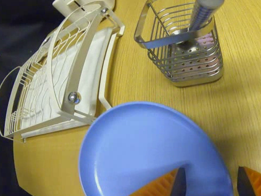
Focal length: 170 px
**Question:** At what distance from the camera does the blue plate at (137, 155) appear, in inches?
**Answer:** 7.3

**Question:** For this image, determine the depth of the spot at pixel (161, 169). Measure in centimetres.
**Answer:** 16.5

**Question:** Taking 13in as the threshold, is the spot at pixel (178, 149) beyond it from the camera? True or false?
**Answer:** false

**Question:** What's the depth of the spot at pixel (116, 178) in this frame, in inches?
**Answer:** 7.5

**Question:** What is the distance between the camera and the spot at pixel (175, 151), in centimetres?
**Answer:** 15.9

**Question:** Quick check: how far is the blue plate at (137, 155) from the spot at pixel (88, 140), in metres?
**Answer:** 0.065

